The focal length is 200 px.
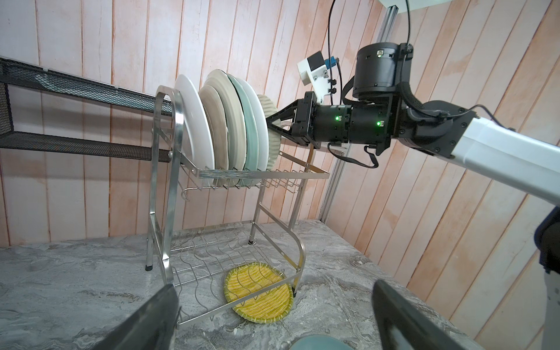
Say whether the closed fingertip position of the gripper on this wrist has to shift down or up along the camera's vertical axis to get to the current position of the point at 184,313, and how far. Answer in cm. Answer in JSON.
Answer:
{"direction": "down", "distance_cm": 21.4}

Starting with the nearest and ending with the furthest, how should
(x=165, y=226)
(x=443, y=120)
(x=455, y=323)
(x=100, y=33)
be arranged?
1. (x=443, y=120)
2. (x=165, y=226)
3. (x=100, y=33)
4. (x=455, y=323)

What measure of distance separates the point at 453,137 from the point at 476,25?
0.723 meters

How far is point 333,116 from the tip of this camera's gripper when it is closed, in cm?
27.0

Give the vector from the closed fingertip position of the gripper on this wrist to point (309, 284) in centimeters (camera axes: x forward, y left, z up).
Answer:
(49.6, -10.6, -24.1)

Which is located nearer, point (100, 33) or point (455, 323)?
point (100, 33)

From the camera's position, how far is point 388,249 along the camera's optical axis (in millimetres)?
813

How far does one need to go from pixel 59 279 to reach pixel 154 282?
0.598ft

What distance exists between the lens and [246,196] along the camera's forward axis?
80.2 cm

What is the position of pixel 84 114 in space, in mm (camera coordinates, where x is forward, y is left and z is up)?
(480, 465, 152)

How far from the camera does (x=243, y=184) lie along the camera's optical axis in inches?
14.60

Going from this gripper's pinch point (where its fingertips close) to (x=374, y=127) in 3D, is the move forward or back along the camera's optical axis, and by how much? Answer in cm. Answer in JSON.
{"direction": "forward", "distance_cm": 18.8}

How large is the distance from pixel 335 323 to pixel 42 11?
0.907 m

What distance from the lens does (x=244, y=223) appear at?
2.648ft

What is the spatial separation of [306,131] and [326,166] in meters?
0.729

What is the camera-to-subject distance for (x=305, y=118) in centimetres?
29.9

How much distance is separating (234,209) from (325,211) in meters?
0.512

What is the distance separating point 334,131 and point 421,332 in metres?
0.276

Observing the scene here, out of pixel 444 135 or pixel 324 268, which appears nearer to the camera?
pixel 444 135

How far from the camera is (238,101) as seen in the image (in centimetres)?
29.7

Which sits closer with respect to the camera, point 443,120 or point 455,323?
point 443,120

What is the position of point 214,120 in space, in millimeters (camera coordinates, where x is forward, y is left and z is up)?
(299, 91, 85)

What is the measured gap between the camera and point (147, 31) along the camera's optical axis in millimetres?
491

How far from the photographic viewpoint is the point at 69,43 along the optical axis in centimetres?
42.8

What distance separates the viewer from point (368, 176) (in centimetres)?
90.4

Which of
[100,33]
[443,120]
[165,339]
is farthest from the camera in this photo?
[100,33]

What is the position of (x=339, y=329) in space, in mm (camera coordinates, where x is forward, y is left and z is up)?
(479, -161, -339)
